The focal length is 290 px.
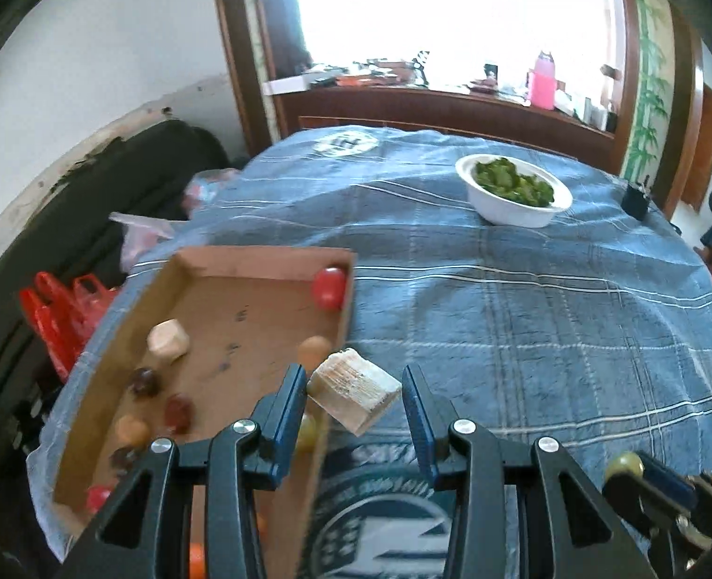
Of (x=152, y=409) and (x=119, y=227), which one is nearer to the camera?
(x=152, y=409)

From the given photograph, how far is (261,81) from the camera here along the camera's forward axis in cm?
103.4

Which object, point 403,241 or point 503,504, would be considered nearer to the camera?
point 503,504

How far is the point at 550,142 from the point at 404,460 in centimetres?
80.4

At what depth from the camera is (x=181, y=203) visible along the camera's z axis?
884 mm

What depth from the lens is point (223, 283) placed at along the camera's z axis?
0.891 feet

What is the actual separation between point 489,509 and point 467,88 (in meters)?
0.953

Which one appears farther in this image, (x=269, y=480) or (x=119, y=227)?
(x=119, y=227)

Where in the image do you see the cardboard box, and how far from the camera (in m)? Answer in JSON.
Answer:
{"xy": [255, 261], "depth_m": 0.263}

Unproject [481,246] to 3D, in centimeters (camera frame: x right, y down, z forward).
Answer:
(13.0, -4.5, 27.9)

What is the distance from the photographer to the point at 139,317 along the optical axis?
0.218 meters

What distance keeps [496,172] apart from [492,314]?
0.185m

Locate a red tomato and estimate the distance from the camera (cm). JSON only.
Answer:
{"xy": [329, 287], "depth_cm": 22.4}

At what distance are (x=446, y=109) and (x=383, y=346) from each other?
729 mm

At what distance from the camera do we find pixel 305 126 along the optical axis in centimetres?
96.7

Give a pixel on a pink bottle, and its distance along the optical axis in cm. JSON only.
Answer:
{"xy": [543, 83], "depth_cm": 48.0}

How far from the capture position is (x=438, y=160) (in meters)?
0.444

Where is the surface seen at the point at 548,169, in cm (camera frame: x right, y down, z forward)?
(35.2, -22.2, 41.0)

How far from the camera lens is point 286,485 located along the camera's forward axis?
0.143 metres

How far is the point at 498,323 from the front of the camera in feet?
0.707
